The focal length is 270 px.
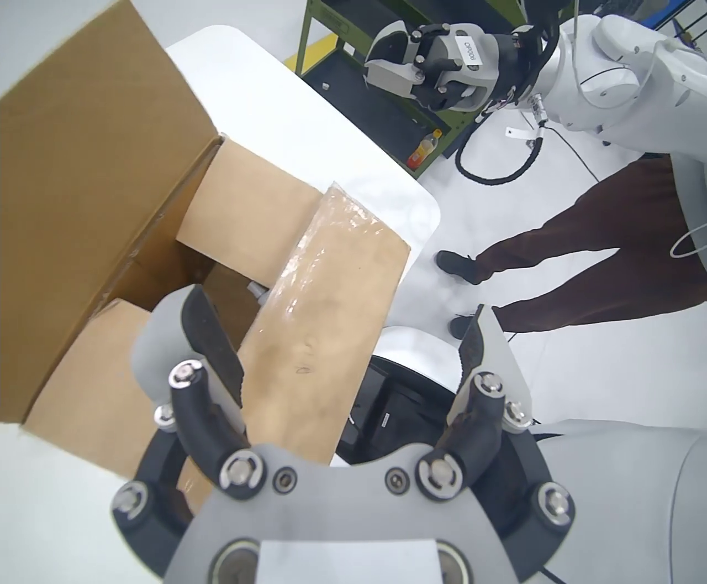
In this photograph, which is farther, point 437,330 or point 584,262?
point 584,262

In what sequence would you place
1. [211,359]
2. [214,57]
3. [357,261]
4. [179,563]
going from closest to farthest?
[179,563] → [211,359] → [357,261] → [214,57]

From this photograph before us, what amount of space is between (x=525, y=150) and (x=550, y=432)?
1861 millimetres

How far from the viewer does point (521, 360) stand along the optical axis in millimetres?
1298

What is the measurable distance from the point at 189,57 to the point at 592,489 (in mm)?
858

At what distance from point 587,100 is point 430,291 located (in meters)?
1.028

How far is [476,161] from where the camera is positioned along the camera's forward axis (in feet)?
4.749

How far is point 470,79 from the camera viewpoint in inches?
8.92

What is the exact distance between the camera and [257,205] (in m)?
0.273

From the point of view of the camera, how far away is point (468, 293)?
1.286 metres

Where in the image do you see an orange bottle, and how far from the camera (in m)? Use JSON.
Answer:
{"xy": [426, 149], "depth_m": 1.108}

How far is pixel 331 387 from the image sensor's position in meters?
0.248

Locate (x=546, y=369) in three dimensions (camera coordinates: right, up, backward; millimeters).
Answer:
(1054, -383, -1327)

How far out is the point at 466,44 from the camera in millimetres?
227

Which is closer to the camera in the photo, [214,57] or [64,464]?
[64,464]

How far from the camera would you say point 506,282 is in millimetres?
1363

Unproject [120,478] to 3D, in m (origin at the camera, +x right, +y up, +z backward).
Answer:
(-0.274, -0.225, -0.300)

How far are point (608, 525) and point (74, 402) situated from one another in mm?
475
